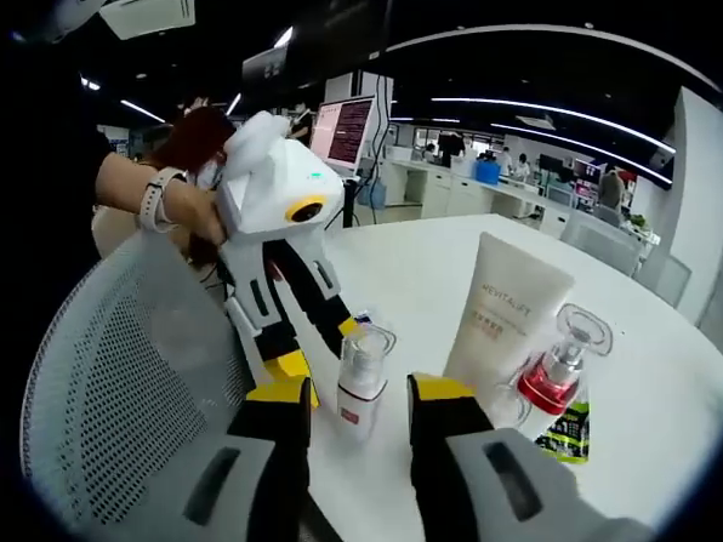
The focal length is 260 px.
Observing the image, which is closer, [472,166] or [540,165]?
[472,166]

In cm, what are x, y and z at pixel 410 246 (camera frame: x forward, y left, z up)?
(60.9, -11.9, 5.8)

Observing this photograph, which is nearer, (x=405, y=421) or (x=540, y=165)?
(x=405, y=421)

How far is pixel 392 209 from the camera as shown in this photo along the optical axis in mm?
3787

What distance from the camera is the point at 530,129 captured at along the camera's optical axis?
4.096m

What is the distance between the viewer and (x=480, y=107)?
4.283m

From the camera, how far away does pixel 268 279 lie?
0.176m

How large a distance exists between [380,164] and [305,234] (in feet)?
12.789

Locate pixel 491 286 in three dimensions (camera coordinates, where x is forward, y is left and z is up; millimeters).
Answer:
(128, -72, -9)

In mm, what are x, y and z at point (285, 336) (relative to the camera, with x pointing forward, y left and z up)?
(165, 52, -45)

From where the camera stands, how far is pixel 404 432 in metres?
0.202

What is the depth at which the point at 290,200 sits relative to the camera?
142 mm

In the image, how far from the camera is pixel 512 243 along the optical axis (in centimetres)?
72.5

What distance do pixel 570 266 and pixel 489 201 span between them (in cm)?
228.4

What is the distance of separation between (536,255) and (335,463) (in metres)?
0.761

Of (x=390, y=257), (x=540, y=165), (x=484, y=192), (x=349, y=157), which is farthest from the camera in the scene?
(x=540, y=165)

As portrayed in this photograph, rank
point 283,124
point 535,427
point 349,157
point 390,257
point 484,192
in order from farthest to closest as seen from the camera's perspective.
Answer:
point 484,192
point 349,157
point 390,257
point 283,124
point 535,427

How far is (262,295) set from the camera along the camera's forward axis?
16.6 cm

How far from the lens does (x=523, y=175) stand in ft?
14.171

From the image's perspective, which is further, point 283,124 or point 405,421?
point 405,421

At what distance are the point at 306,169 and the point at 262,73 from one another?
165.3 centimetres

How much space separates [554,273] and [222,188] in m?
0.202

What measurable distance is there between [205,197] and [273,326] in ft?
0.387
